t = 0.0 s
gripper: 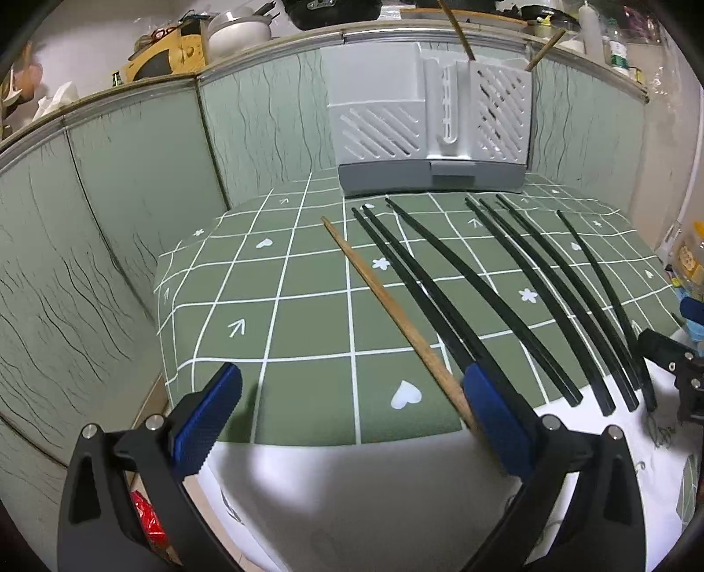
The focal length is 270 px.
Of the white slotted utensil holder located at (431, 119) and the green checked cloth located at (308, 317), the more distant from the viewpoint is the white slotted utensil holder.
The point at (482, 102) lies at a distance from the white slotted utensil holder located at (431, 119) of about 2.5 in.
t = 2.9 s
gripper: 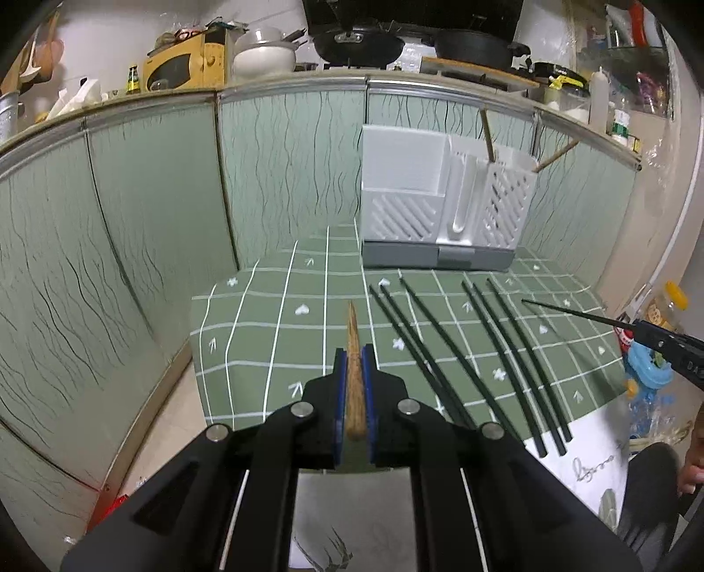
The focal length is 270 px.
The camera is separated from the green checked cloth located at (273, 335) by 10.3 in.
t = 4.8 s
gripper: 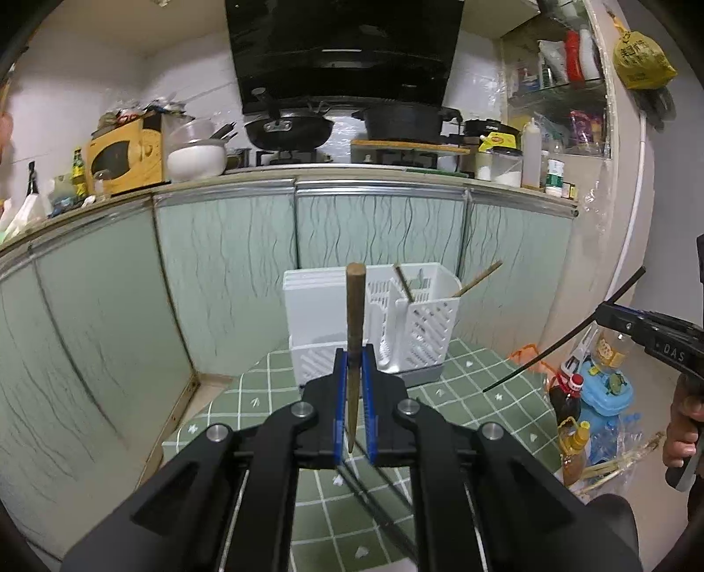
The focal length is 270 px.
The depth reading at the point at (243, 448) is 2.6 in.
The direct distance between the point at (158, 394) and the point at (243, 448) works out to 34.0 in.
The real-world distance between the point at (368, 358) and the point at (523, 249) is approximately 31.2 in.
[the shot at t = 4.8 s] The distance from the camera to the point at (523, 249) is 27.4 in.
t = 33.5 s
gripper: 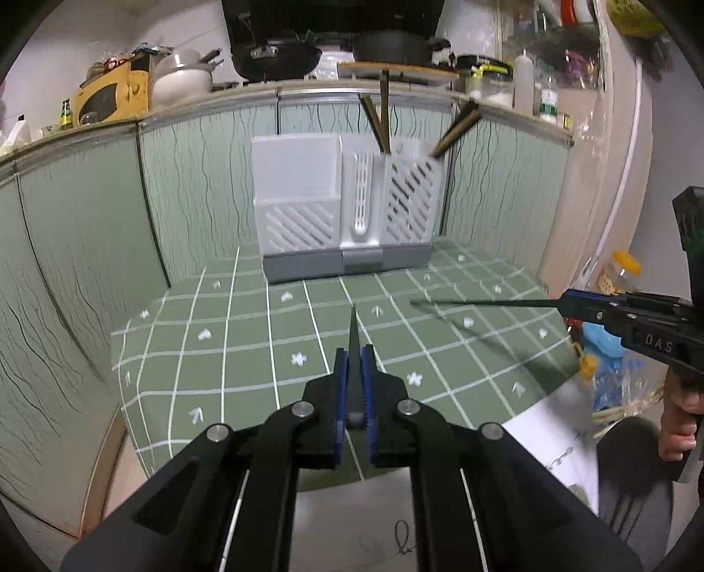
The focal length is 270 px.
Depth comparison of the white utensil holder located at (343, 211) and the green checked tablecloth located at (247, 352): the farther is the white utensil holder.
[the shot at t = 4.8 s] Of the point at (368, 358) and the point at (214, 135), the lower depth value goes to the point at (368, 358).
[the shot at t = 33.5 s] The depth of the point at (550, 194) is 26.0 in.
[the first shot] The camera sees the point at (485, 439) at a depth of 3.8 in.
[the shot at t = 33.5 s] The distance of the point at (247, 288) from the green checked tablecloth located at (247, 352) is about 4.5 in.
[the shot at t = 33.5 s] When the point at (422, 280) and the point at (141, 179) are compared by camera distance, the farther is the point at (141, 179).
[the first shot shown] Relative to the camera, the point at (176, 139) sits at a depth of 21.0 in.
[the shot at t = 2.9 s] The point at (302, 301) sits 12.0 in from the camera.
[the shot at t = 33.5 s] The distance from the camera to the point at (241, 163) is 24.1 in.
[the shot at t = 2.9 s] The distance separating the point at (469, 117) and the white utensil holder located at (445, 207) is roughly 16.5 in.
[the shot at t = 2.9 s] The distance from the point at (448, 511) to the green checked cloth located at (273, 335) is 9.5 in.
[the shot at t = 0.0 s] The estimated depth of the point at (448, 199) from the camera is 10.7 in.
